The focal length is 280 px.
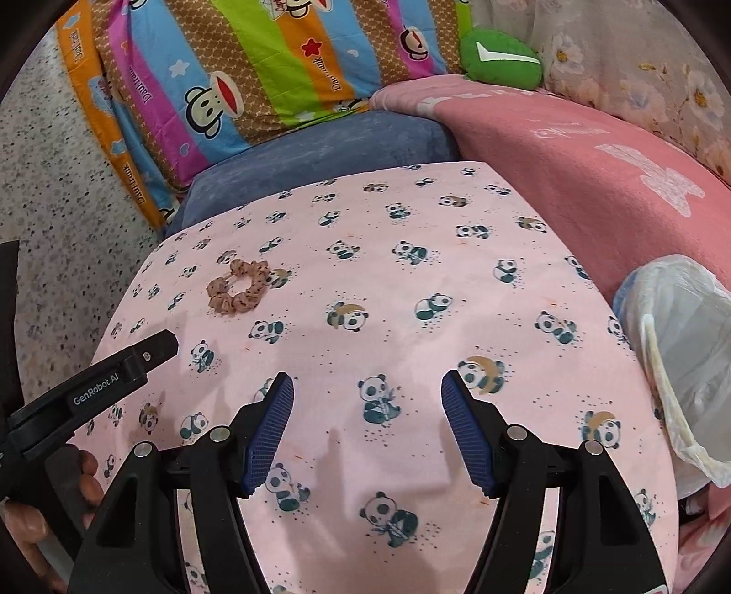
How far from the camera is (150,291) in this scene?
1.162 ft

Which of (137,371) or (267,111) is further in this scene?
(267,111)

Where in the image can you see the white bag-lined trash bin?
[681,357]

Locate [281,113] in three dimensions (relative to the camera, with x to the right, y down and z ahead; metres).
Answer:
(-0.281, -0.636, 0.737)

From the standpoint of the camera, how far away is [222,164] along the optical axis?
2.396 feet

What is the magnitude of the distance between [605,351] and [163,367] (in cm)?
41.2

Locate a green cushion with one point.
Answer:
[500,60]

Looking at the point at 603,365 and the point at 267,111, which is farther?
the point at 267,111

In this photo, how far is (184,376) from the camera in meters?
0.23

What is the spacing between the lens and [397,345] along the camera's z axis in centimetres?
20.8

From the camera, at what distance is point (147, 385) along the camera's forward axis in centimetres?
22.9

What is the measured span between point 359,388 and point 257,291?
0.476 ft

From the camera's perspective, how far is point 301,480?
6.11 inches

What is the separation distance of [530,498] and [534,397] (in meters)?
0.13

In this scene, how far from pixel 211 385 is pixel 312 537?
153 millimetres

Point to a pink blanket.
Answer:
(594, 156)

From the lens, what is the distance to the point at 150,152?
583mm

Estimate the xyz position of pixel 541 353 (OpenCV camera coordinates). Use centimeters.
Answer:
(12.6, 3.3, 17.7)

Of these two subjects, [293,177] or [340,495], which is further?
[293,177]

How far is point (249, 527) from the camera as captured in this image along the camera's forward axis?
134 mm
